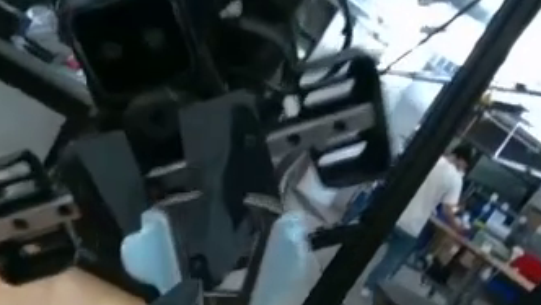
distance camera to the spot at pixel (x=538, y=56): 429.0 centimeters.
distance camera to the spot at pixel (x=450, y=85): 67.9 centimeters.
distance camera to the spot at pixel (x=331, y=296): 71.8 centimeters.
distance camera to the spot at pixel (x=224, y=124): 19.9 centimeters.
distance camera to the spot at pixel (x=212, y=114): 20.1 centimeters.
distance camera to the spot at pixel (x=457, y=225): 497.8 centimeters.
